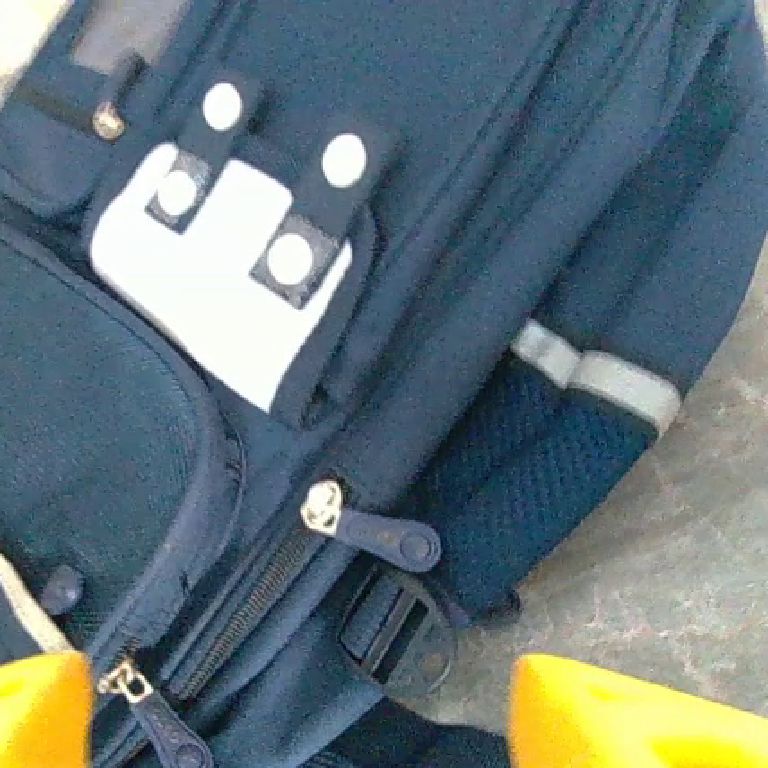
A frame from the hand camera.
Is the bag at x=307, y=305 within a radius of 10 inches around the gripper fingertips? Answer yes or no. yes
